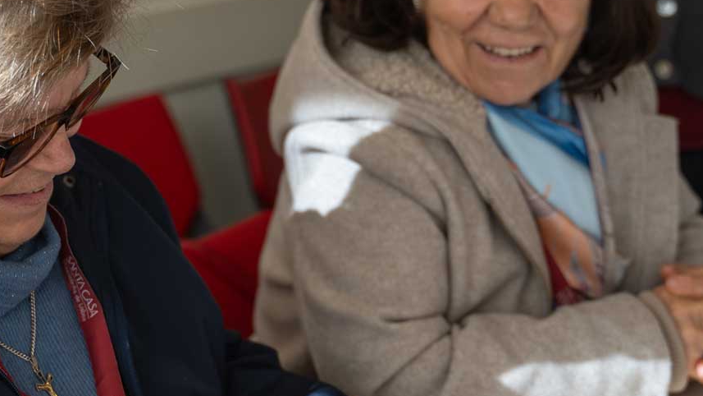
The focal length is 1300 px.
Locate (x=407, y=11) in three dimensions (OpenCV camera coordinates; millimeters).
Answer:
(82, -281, 2018)

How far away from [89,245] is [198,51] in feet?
7.63

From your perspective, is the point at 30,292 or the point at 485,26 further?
the point at 485,26

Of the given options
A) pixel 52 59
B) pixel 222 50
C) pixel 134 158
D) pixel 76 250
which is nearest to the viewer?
pixel 52 59

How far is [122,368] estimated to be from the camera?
1.48 m

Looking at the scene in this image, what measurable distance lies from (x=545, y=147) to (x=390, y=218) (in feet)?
1.26

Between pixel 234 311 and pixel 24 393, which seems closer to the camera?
pixel 24 393

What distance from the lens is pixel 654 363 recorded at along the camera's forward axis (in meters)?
1.77

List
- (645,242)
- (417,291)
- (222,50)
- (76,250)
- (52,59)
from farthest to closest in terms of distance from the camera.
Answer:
(222,50)
(645,242)
(417,291)
(76,250)
(52,59)

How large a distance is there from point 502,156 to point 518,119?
11 centimetres

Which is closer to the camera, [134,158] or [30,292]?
[30,292]

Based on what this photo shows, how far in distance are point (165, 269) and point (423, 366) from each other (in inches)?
14.7

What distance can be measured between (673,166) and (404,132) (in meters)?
0.58

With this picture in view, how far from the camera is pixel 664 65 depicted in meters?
3.34

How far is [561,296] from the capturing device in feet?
6.57

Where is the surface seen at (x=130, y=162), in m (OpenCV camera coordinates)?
(-0.29, -0.05, 1.71)

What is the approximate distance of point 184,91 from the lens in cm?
385

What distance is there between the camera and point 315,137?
6.19 feet

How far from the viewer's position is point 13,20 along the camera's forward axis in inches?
46.8

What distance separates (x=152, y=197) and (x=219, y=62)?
86.8 inches

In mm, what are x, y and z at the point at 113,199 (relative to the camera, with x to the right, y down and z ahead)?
(-297, 1, 1612)

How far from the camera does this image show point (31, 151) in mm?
1249

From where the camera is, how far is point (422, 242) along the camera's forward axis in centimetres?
181
